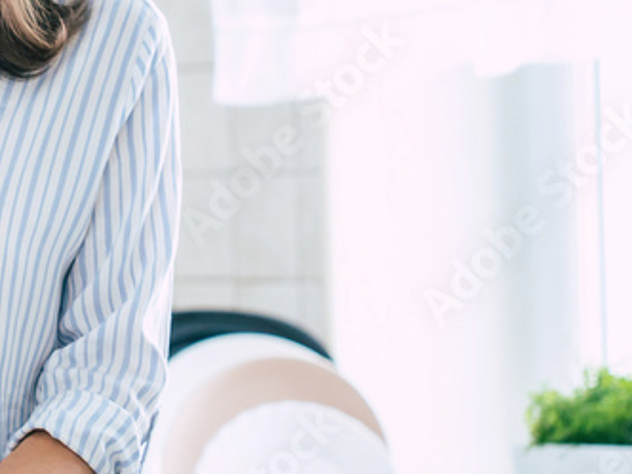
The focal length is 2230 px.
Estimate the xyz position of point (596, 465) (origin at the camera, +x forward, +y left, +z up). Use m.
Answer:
(1.93, -0.23, -0.19)

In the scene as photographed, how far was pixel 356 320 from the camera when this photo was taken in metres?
2.58

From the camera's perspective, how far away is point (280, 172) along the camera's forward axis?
2.59 m

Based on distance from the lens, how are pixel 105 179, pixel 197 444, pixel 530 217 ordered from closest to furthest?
pixel 105 179 < pixel 197 444 < pixel 530 217

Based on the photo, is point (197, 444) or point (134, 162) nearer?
point (134, 162)

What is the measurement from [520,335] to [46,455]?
117 centimetres

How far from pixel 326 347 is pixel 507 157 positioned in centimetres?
30

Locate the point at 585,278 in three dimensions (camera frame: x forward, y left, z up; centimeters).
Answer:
(250, -29, -5)

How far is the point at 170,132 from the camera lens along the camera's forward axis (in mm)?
1642

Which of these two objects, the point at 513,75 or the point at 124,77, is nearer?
the point at 124,77

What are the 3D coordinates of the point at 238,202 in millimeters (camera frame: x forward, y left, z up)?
(2617, 90, 40)

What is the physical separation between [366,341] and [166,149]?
3.20ft

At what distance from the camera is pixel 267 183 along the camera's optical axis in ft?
8.52

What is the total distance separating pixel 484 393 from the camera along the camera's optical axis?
2.60 m

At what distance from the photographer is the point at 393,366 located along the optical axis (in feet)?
8.42

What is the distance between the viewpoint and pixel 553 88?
8.30 ft

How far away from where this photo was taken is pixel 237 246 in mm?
2631

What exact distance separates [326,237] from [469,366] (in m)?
0.22

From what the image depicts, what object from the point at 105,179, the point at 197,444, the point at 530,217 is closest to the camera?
the point at 105,179

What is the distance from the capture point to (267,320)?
7.59 ft

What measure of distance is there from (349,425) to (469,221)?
0.45 meters

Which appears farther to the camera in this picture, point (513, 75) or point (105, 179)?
point (513, 75)

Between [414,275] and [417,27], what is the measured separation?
314mm
